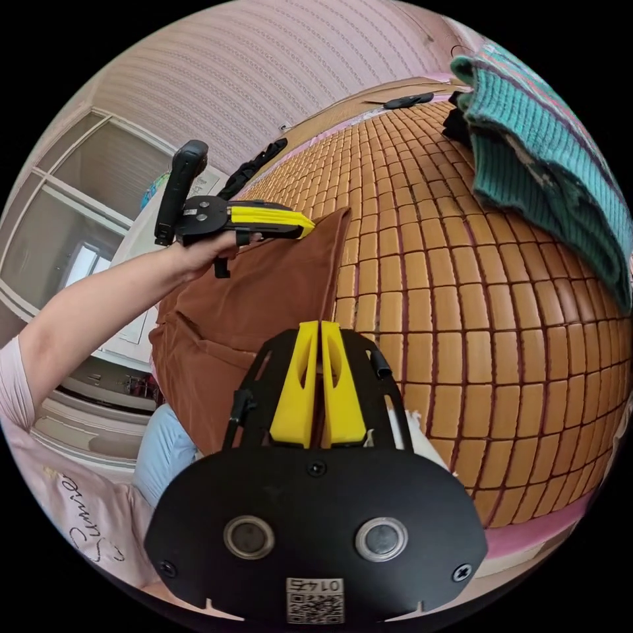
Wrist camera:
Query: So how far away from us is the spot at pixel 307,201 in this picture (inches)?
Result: 11.6
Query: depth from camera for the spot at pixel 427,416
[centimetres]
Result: 10.4
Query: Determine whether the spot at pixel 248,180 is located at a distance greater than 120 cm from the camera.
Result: Nope
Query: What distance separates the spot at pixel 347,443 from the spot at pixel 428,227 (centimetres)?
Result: 18.4
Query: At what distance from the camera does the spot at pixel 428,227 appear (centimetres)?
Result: 14.3
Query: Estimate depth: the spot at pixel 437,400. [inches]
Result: 4.1
